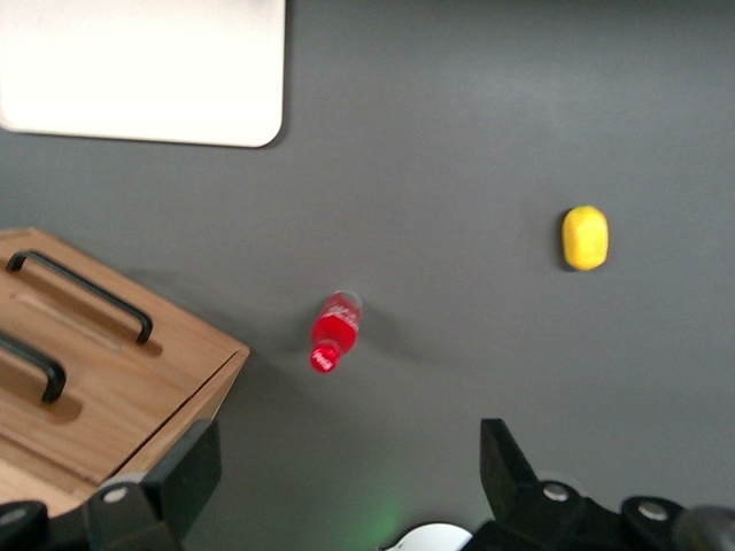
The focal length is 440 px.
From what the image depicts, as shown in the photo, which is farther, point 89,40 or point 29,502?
point 89,40

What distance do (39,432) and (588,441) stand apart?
0.669 meters

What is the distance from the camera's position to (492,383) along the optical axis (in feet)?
2.088

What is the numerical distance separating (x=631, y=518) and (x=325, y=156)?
1.774 ft

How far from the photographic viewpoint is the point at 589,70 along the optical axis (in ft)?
1.797

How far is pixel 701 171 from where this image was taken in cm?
57.0

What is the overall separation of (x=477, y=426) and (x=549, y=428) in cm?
10.7

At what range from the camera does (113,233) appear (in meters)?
0.603

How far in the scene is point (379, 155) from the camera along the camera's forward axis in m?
0.574

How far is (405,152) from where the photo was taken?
1.878ft

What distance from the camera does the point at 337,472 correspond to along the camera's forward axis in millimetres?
672

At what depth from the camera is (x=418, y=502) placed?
0.680 metres

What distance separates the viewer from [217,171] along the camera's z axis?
58.3cm

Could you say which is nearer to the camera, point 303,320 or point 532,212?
point 532,212

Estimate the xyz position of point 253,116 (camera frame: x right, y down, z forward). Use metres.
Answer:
(-0.153, -0.204, 0.563)

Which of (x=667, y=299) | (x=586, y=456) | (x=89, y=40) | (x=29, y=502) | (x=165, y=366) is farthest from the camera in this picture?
(x=586, y=456)

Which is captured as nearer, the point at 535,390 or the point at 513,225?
the point at 513,225

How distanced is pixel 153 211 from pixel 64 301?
0.543 ft

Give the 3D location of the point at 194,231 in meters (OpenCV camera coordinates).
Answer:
(-0.242, -0.061, 0.600)

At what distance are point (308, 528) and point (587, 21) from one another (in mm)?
815

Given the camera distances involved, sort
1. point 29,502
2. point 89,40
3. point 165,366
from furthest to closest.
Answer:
1. point 89,40
2. point 165,366
3. point 29,502

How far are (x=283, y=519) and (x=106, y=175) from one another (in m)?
0.571

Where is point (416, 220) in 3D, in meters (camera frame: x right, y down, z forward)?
(0.057, -0.073, 0.591)
